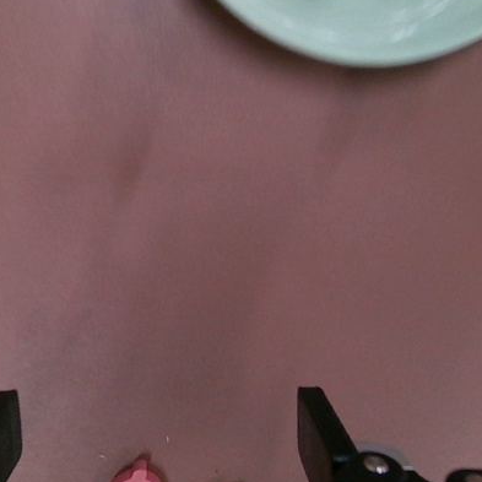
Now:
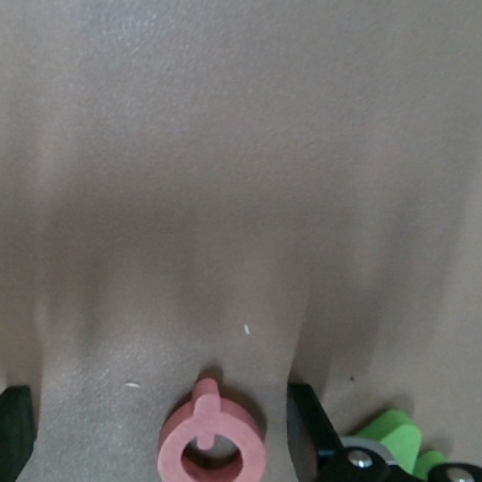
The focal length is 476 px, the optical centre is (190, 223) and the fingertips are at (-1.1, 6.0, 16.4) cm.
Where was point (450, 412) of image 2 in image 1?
out of view
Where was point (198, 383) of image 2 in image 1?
[136, 461]
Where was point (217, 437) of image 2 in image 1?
out of view
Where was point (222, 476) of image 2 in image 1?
out of view
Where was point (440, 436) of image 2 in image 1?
out of view
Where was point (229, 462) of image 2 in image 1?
out of view
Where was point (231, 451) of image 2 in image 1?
out of view
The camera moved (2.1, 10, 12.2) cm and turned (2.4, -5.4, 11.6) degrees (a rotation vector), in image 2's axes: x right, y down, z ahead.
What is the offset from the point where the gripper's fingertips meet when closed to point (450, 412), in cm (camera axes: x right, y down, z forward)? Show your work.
Match in image 1: out of view, so can't triangulate
Estimated depth ≈ 14.9 cm
Right of the camera = (x − centre x) × depth / focal length = (450 − 190) × 14.9 / 476 = 8.1 cm
Down from the camera = (y − centre y) × depth / focal length = (412 − 223) × 14.9 / 476 = 5.9 cm
From the fingertips = (right, down, depth) − fingertips = (8.1, 5.9, 14.9) − (-1.1, 6.0, 16.4) = (9.2, -0.1, -1.5) cm
If I closed now, would that point be between the fingertips? no
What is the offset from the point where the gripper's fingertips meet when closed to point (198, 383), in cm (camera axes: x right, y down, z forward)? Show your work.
Match in image 1: (136, 461)
Lens distortion: small
Without the rotation = (136, 461) rotated by (-2.4, 5.4, -11.6) degrees = (232, 488)
Disparity in y = 488 − 383 = 105 px
Pixels from centre = 488 − 223 = 265 px
Depth = (focal length × move down − pixels from centre × move ahead) / disparity = (476 × 10 − 265 × 12.2) / 105 = (4760 − 3233) / 105 = 1527 / 105 = 14.5 cm
Right of the camera = (x − centre x) × depth / focal length = (198 − 190) × 14.5 / 476 = 0.2 cm
Down from the camera = (y − centre y) × depth / focal length = (383 − 223) × 14.5 / 476 = 4.9 cm
From the fingertips = (right, down, depth) − fingertips = (0.2, 4.9, 14.5) − (-1.1, 6.0, 16.4) = (1.3, -1.1, -1.9) cm
If I closed now, would that point be between the fingertips? maybe
